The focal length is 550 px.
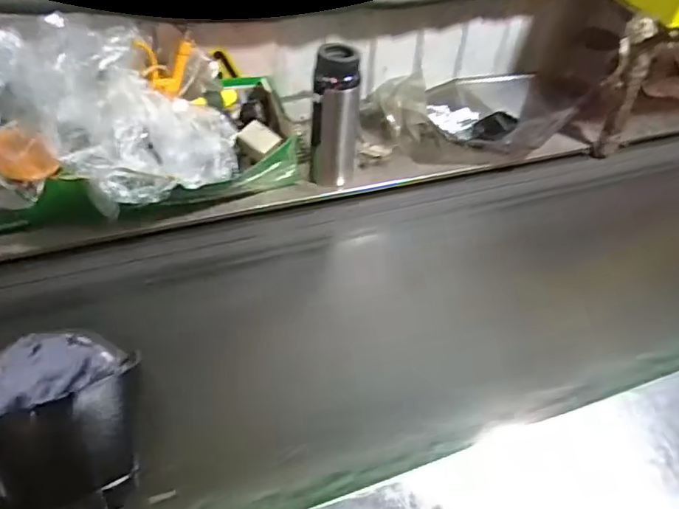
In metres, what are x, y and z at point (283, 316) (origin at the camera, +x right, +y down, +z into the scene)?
(-0.124, 0.138, 1.212)

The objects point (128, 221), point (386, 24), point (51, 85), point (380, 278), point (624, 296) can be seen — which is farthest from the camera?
point (624, 296)

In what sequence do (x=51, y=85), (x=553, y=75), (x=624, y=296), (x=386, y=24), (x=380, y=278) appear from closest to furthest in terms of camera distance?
1. (x=51, y=85)
2. (x=386, y=24)
3. (x=553, y=75)
4. (x=380, y=278)
5. (x=624, y=296)

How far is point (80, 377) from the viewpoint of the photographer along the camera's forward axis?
65.0cm

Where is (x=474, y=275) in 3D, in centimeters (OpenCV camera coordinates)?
(32.5, 5.1, 131.7)

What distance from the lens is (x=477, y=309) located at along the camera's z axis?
4.454 feet

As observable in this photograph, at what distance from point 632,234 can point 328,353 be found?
804 mm

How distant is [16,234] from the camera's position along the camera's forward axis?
0.789 metres

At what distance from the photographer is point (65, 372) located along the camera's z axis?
64.9cm

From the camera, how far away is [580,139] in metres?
1.107

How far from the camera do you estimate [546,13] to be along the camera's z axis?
3.400 feet

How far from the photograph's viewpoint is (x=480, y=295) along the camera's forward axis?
4.438 ft

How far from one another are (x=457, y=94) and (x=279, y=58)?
38.7 cm

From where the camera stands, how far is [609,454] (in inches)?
25.67

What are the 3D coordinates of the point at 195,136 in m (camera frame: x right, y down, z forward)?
(-0.197, -0.162, 0.746)

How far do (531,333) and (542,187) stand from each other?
15.73 inches

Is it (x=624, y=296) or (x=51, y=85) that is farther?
(x=624, y=296)

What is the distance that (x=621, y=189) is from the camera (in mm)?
1319

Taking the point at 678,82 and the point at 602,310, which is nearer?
the point at 678,82

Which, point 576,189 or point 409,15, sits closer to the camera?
point 409,15

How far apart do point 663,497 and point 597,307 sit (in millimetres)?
851

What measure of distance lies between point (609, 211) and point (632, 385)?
75.7 centimetres

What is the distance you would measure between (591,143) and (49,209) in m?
0.971
